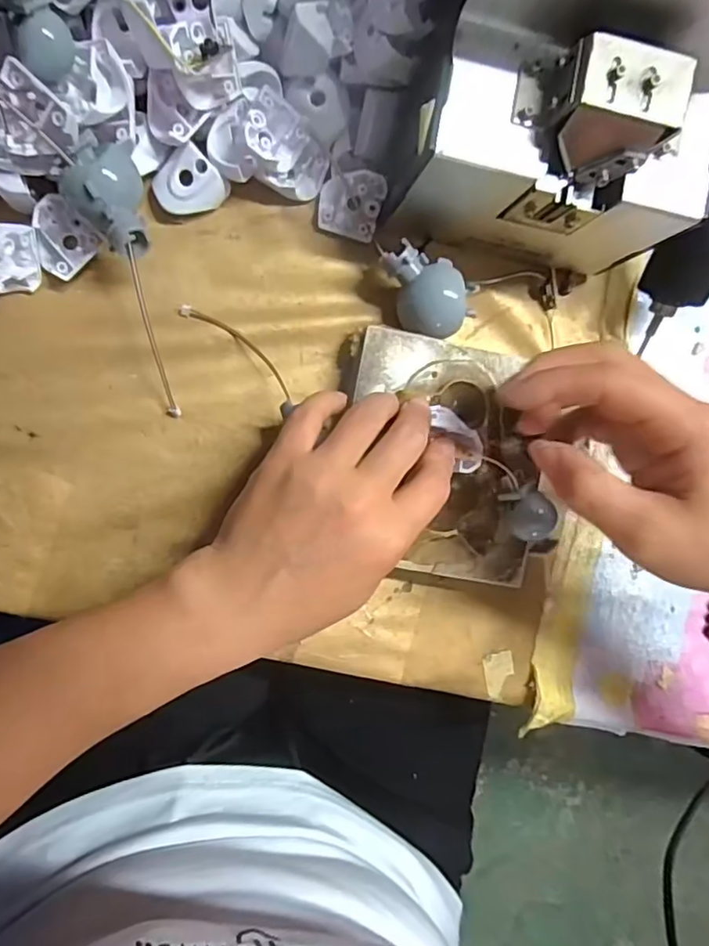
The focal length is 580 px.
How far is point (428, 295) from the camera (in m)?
0.28
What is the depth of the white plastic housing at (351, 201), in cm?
29.9
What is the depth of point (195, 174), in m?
0.28
